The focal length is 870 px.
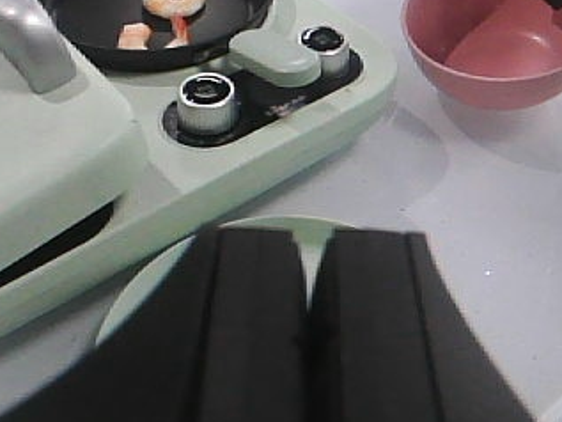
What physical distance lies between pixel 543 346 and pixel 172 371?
1.361ft

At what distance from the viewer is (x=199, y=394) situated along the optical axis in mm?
81

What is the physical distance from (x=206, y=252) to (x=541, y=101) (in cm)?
48.6

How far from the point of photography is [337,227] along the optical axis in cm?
50.4

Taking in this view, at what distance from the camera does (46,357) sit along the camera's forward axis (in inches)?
18.18

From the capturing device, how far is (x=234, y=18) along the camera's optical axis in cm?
57.9

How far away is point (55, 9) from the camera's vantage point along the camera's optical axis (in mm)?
580

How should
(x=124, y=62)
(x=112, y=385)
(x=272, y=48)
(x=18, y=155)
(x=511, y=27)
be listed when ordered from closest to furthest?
(x=112, y=385)
(x=18, y=155)
(x=272, y=48)
(x=124, y=62)
(x=511, y=27)

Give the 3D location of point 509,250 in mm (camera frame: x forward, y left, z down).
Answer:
(512, -133, 23)

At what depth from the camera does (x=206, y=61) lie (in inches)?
21.03

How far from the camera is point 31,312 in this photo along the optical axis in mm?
440

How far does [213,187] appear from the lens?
18.64 inches

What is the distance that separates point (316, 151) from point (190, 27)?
13.1 centimetres

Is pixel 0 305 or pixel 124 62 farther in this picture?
pixel 124 62

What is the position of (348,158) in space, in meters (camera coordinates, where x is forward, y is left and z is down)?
(0.565, -0.044, -0.034)

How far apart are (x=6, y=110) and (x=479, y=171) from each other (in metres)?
0.294

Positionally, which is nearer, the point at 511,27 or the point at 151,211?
the point at 151,211

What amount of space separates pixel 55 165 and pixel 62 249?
49 mm

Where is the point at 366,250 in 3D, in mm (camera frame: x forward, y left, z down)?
(106, -10, 5)

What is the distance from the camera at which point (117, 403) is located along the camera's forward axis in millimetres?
77

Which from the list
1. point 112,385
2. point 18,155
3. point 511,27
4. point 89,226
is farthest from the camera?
point 511,27

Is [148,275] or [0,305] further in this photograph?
[148,275]

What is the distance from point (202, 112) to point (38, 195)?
11.4 centimetres
